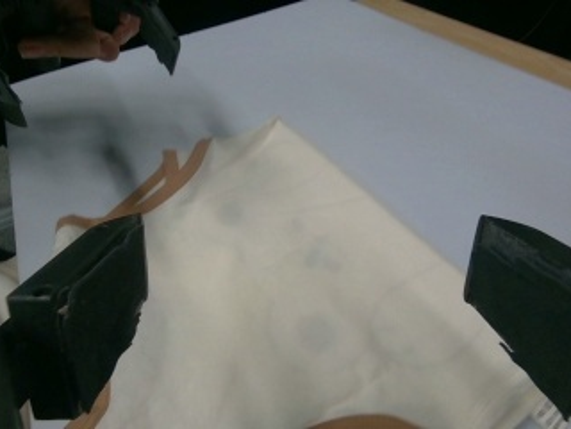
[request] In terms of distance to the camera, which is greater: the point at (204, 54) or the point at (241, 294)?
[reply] It's the point at (204, 54).
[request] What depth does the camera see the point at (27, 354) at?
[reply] Roughly 6.0 cm from the viewpoint.
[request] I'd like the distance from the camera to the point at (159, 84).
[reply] 44.7 cm, roughly.
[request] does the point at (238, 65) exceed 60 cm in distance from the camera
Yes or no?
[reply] No
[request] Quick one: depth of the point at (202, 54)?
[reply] Close to 49.6 cm.
